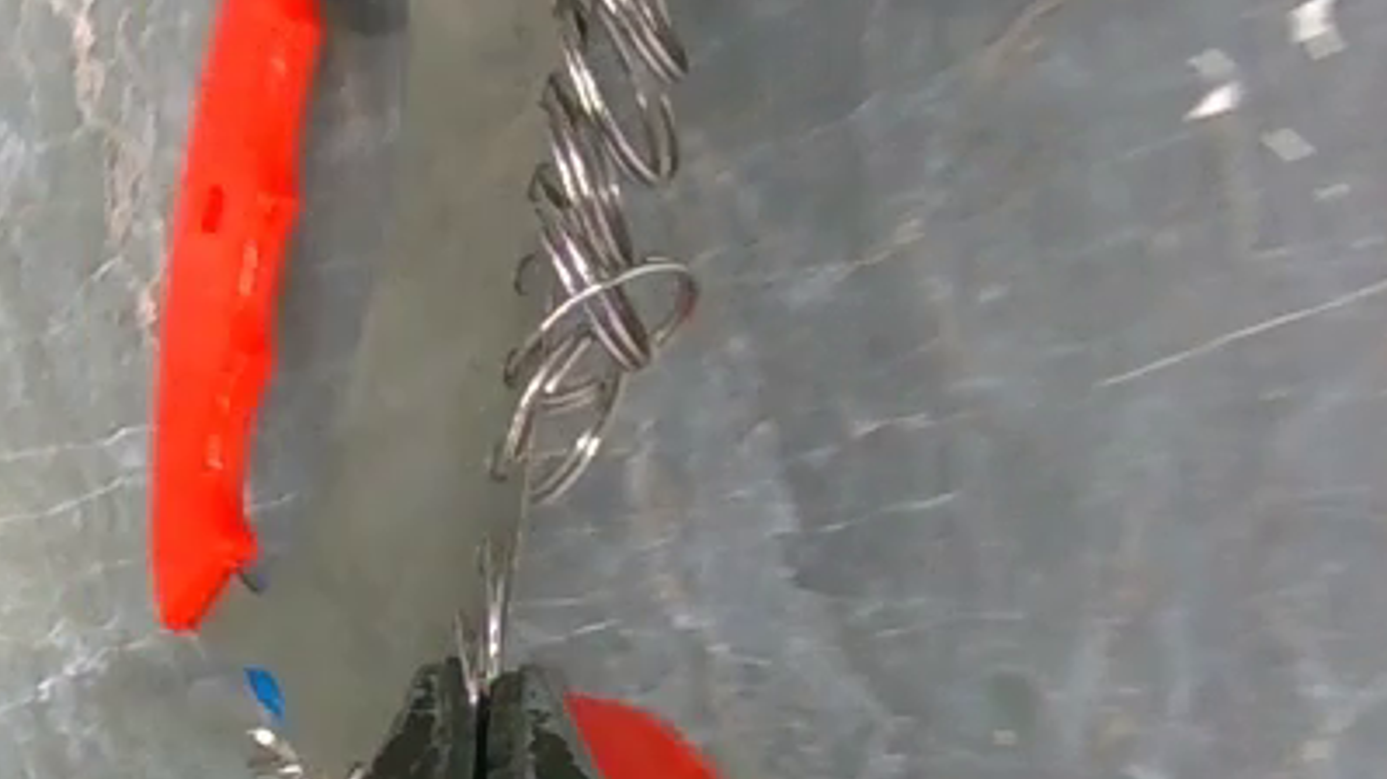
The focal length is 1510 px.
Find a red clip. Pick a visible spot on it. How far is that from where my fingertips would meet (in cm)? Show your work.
Where the fingertips would meet: at (484, 693), depth ≈ 15.0 cm
Red clip: at (234, 213), depth ≈ 22.2 cm
Ahead = object depth - fingertip depth = 22.2 - 15.0 = 7.2 cm
Right of the fingertips ≈ -3.8 cm
Down from the fingertips ≈ -6.2 cm
Distance = √(ahead² + right² + down²) = √(7.2² + (-3.8)² + (-6.2)²) = 10.2 cm
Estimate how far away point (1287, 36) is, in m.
0.27
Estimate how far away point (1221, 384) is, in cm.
27.9
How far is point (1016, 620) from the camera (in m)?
0.28
